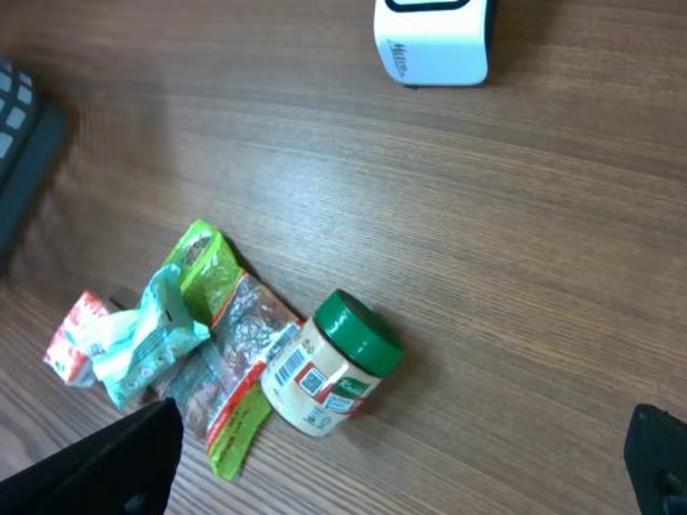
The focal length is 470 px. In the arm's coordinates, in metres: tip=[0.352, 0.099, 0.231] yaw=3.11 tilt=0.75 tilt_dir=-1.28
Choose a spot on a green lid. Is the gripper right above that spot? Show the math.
Green lid: at (358, 331)
Spot straight below the gripper: (503, 400)
Gap right in the picture ≈ -0.084 m
Gap up in the picture ≈ 0.042 m
Picture right, in the arm's axes = (cos(yaw), sin(yaw)) = (cos(3.11), sin(3.11)) = (-1.000, 0.032)
Picture up, in the arm's axes = (-sin(yaw), cos(yaw)) = (-0.032, -1.000)
Move = gap right × picture right + gap up × picture up = -0.084 × (-1.000, 0.032) + 0.042 × (-0.032, -1.000) = (0.083, -0.045) m
New position = tip + move = (0.352, 0.099) + (0.083, -0.045) = (0.435, 0.054) m
Length of the move = √(0.083² + (-0.045)²) = 0.094 m
Lined up (within 0.02 m)? 0.094 ≥ 0.02, so no
